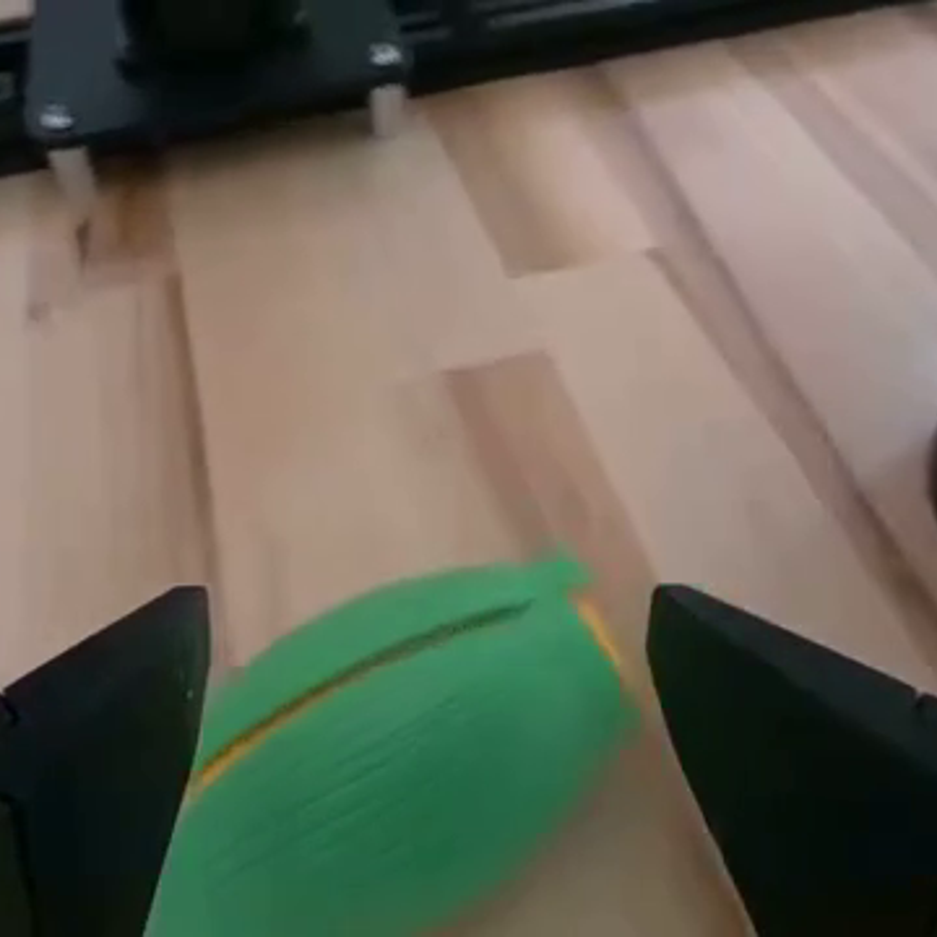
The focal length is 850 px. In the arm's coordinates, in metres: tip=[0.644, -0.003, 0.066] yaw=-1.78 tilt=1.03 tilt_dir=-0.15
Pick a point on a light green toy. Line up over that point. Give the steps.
Light green toy: at (409, 743)
Spot straight below the gripper: (451, 713)
Offset right in the image: about -0.006 m
Offset up in the image: about -0.003 m
Image right, in the arm's axes = (cos(yaw), sin(yaw)) = (cos(-1.78), sin(-1.78)) = (-0.208, -0.978)
Image up, in the arm's axes = (-sin(yaw), cos(yaw)) = (0.978, -0.208)
Move = offset right * image right + offset up * image up = -0.006 * (-0.208, -0.978) + (-0.003) * (0.978, -0.208) = (-0.002, 0.006) m
Target = tip + move = (0.644, -0.003) + (-0.002, 0.006) = (0.642, 0.003) m
Length of the move = sqrt((-0.002)^2 + 0.006^2) = 0.006 m
Lined up to begin with (within 0.02 m)? 0.006 < 0.02, so yes
